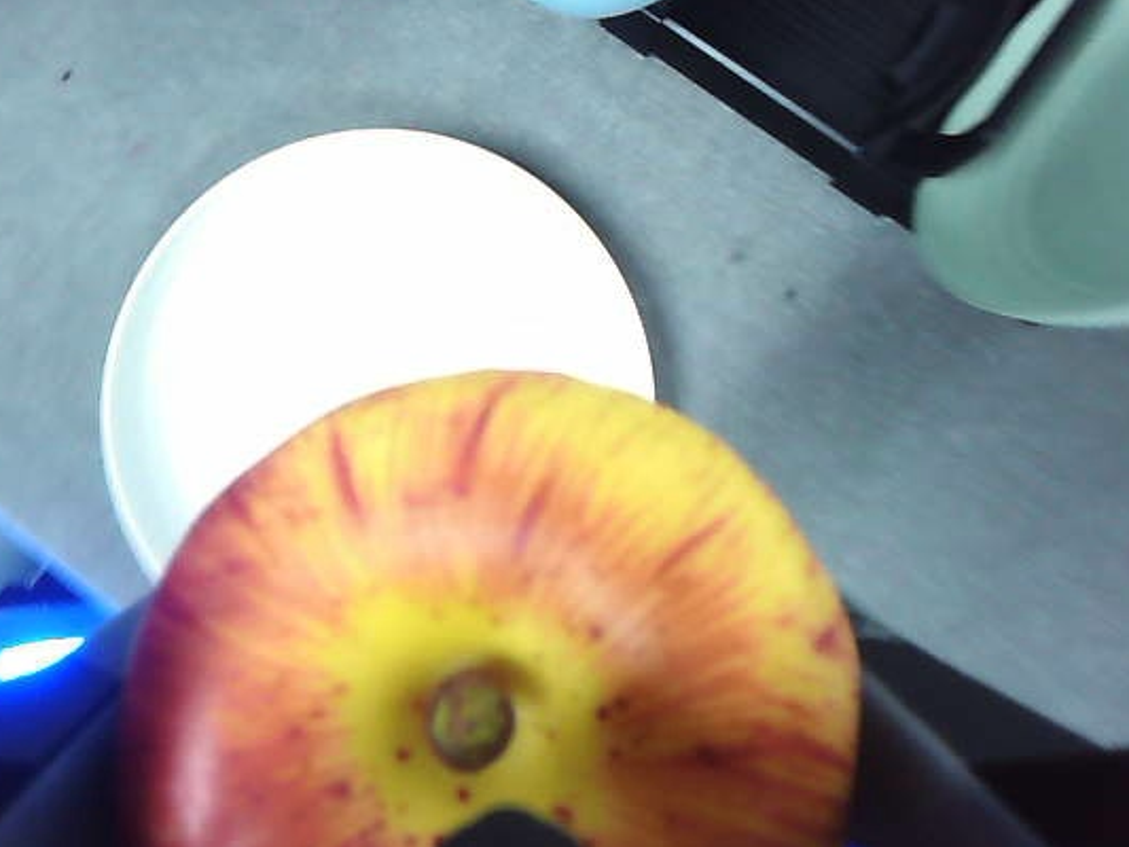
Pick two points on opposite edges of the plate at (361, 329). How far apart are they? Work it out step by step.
Real span ≈ 19.1 cm
Edges: (101, 407), (590, 228)
Span in the image = √((590 − 101)² + (407 − 228)²) = 521 px
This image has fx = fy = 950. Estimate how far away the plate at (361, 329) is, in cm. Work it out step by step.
Depth = focal length × real span ÷ span in the image = 950 × 19.1 ÷ 521 = 34.8 cm
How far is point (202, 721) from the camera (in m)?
0.08
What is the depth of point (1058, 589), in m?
0.35
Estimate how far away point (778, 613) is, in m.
0.08
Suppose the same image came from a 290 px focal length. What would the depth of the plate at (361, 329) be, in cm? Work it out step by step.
Depth = focal length × real span ÷ span in the image = 290 × 19.1 ÷ 521 = 10.6 cm
